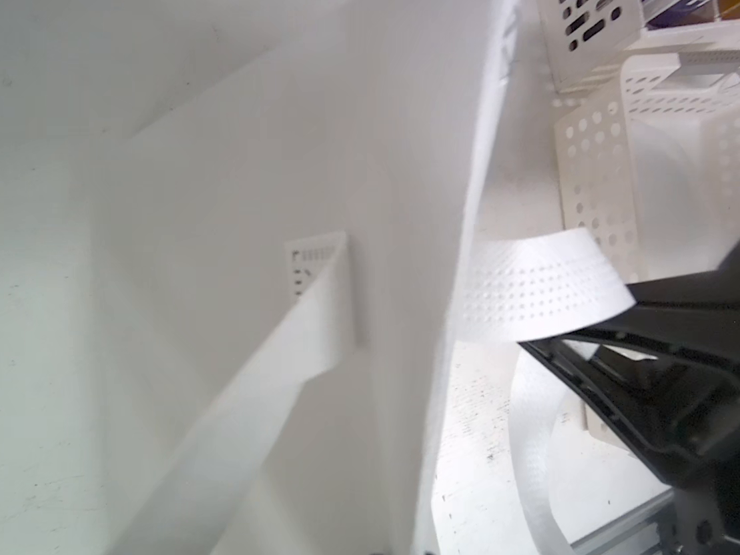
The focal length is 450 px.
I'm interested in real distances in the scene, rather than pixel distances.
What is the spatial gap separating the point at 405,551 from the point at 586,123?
0.365m

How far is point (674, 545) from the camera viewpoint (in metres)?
0.409

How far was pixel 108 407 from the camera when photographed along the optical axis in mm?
277

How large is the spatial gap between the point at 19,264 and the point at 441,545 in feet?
1.118

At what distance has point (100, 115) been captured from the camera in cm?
29.5

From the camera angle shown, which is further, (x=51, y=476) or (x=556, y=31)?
(x=556, y=31)

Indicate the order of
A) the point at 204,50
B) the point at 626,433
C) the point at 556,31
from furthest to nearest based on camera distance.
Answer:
the point at 556,31 → the point at 204,50 → the point at 626,433

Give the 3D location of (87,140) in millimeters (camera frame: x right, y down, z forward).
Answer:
(-169, -75, 292)

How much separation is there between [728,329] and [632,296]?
0.091 feet

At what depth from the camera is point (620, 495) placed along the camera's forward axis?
15.91 inches

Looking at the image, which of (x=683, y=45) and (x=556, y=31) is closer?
(x=683, y=45)

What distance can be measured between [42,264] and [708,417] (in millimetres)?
337

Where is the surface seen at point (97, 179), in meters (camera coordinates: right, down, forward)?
(-0.164, -0.054, 0.292)

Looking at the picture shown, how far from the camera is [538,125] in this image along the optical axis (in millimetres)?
394

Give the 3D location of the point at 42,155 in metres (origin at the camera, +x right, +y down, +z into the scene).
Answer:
(-0.190, -0.065, 0.285)

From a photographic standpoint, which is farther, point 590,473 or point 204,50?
point 590,473

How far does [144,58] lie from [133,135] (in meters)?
0.046

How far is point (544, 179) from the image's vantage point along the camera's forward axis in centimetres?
39.3

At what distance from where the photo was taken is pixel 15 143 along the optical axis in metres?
0.281

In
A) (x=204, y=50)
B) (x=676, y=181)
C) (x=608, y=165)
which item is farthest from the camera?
(x=676, y=181)

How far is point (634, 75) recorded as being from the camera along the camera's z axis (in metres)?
0.338

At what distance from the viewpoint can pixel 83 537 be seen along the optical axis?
10.84 inches

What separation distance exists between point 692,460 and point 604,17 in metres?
0.326
